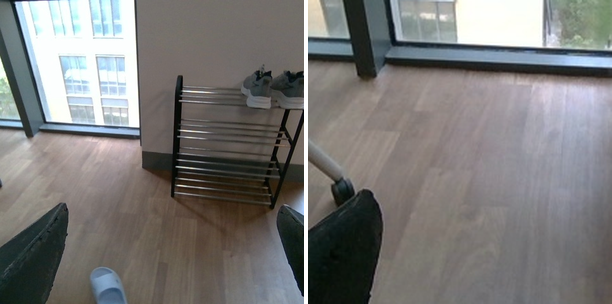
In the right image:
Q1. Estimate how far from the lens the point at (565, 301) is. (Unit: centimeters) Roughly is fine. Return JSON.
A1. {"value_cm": 89}

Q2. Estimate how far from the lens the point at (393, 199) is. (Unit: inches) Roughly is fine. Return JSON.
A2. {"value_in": 44}

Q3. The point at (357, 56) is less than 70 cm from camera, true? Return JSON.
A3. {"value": false}

